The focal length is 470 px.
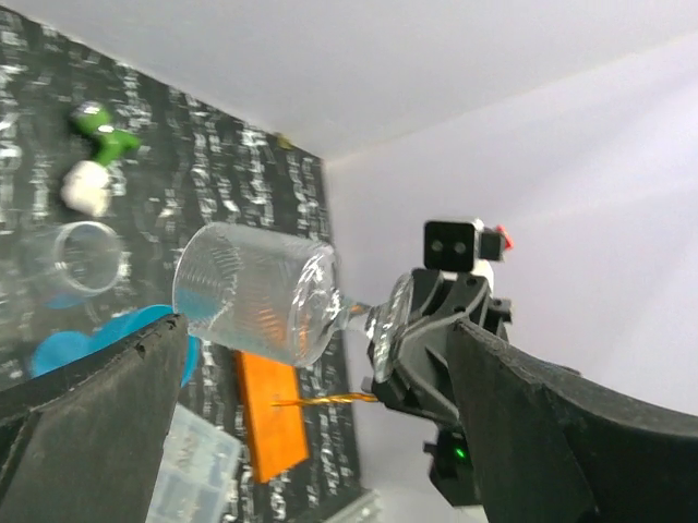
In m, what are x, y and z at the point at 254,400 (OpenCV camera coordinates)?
(-0.146, 0.215, 0.719)

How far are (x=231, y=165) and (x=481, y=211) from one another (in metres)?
0.48

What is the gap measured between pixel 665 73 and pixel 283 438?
86.8 centimetres

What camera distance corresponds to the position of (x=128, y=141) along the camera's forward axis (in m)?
0.60

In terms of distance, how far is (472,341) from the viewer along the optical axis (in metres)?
0.12

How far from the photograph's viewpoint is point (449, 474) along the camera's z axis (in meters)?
0.39

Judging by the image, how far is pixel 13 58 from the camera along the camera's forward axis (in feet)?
1.69

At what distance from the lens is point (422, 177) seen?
3.293ft

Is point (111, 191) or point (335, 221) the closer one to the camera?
point (111, 191)

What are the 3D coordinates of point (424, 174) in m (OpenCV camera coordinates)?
(0.158, -0.182, 1.002)

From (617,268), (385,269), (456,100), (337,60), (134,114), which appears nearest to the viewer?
(134,114)

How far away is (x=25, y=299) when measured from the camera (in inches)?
18.79

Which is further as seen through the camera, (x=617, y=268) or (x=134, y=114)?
(x=617, y=268)

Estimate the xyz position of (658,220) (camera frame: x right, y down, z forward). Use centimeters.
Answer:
(50.1, -6.6, 78.9)

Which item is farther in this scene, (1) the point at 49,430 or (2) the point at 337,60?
(2) the point at 337,60

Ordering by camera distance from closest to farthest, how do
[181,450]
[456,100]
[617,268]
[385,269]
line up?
[181,450]
[617,268]
[456,100]
[385,269]

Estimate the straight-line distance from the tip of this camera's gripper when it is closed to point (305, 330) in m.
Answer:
0.08

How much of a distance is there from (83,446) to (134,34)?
0.67 meters

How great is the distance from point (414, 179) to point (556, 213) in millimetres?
289

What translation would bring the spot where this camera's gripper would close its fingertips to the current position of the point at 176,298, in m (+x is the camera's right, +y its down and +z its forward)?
(-0.081, 0.000, 0.097)

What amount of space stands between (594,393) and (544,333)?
2.758 ft

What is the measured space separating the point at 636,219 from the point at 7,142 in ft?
2.98

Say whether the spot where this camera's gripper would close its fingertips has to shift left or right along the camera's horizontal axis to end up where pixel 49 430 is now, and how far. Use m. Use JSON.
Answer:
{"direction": "left", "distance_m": 0.035}

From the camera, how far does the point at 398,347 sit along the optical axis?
9.48 inches

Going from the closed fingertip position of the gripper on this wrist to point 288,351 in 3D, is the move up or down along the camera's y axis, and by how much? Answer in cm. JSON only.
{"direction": "down", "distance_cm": 2.4}

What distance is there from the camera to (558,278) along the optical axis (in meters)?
0.86

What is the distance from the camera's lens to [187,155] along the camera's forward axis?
0.72 meters
